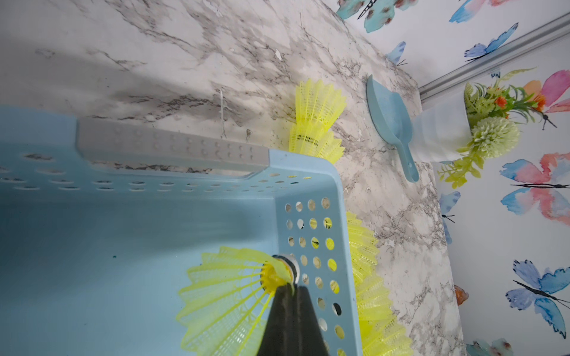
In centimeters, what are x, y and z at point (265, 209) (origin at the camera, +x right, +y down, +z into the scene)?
(-2.2, 2.6, 20.2)

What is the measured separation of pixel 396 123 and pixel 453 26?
213 millimetres

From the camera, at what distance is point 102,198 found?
0.414ft

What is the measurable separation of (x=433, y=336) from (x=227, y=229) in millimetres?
474

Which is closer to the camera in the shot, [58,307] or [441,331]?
[58,307]

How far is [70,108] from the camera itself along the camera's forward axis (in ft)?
0.420

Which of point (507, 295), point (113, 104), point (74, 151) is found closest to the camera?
point (74, 151)

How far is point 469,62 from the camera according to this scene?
51.3 cm

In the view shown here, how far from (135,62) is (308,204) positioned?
0.171 metres

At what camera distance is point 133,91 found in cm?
15.0

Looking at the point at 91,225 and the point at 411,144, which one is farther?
the point at 411,144

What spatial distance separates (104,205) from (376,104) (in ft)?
1.283

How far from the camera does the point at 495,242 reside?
490 mm

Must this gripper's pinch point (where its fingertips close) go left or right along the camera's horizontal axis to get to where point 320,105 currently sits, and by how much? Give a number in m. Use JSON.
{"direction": "right", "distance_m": 0.036}

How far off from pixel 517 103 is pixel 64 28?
1.982 feet

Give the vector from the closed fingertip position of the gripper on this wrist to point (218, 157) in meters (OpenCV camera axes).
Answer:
(-0.034, -0.062, 0.003)

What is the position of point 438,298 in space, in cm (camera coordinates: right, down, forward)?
(32.7, 23.8, 43.5)

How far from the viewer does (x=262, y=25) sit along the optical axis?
0.243 metres

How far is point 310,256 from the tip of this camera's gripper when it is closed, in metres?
0.076

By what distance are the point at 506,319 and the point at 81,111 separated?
0.815 meters

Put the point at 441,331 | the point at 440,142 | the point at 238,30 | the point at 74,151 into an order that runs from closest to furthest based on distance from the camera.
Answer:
1. the point at 74,151
2. the point at 238,30
3. the point at 440,142
4. the point at 441,331

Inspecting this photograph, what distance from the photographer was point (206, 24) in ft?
0.645

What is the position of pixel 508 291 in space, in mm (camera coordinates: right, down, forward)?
(520, 242, 470)

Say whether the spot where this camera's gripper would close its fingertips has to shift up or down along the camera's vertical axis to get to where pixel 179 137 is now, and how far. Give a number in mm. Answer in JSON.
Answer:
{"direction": "up", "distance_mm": 68}

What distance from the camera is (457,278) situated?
542 millimetres

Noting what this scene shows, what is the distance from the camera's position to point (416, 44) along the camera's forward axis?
446 millimetres

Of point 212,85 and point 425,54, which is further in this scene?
point 425,54
